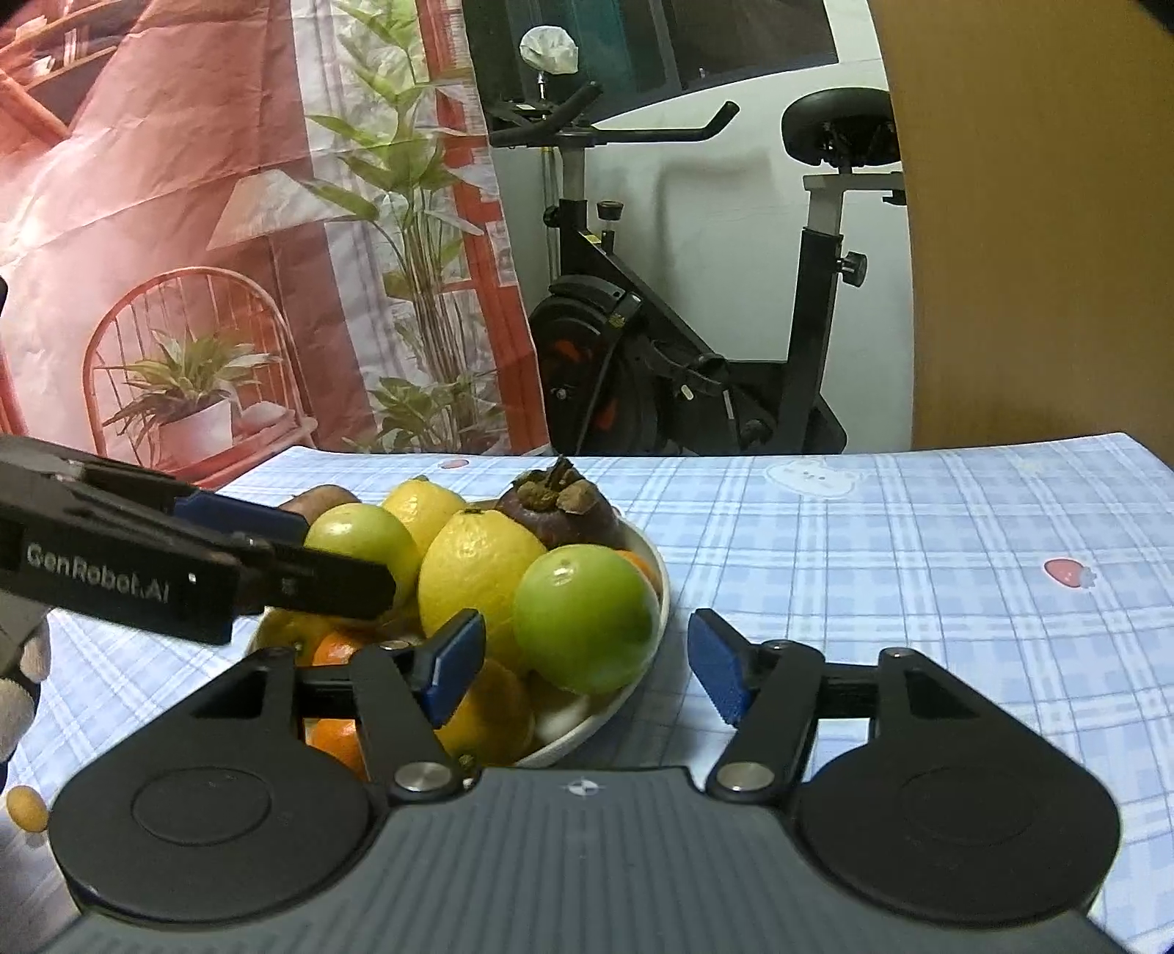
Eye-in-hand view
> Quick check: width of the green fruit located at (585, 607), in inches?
Around 1.7 inches, I'd say.
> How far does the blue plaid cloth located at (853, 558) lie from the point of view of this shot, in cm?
The camera is 23.9 centimetres from the blue plaid cloth located at (853, 558).
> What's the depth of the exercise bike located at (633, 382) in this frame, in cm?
I'd estimate 111.8 centimetres.
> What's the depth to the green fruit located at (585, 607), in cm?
14.9 centimetres.
